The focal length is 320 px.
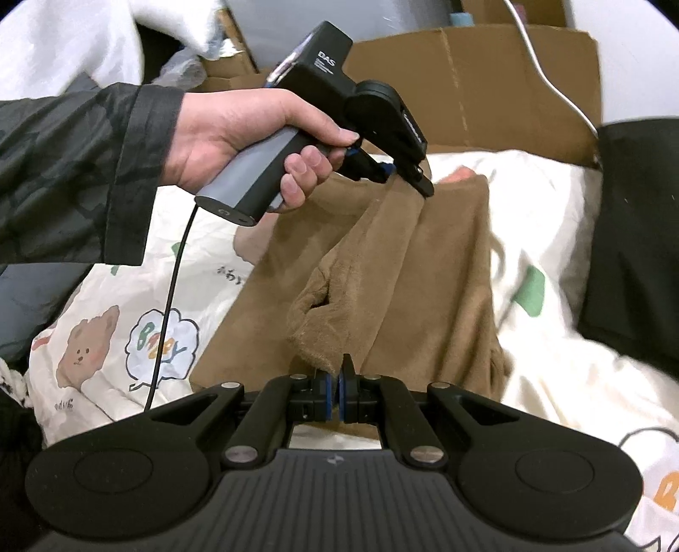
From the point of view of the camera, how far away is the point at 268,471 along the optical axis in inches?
2.06

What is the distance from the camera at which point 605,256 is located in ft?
0.574

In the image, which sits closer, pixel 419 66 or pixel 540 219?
pixel 540 219

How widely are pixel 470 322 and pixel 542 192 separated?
0.788 ft

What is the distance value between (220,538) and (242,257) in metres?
0.443

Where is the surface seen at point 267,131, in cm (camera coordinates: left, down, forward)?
(5.1, -11.4, 20.5)

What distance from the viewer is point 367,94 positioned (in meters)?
0.210

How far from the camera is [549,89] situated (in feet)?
0.992

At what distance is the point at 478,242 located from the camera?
272mm

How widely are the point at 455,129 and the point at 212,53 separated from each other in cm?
67.0

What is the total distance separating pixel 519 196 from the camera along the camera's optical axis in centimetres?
33.0

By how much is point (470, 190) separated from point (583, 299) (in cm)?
17.8

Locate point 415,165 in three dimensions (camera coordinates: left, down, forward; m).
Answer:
(-0.075, -0.119, 0.283)

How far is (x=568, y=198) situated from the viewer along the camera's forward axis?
302 mm

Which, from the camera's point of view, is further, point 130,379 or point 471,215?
point 130,379

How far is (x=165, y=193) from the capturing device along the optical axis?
2.207ft

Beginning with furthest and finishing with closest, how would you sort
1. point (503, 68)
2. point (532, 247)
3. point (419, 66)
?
point (419, 66), point (503, 68), point (532, 247)

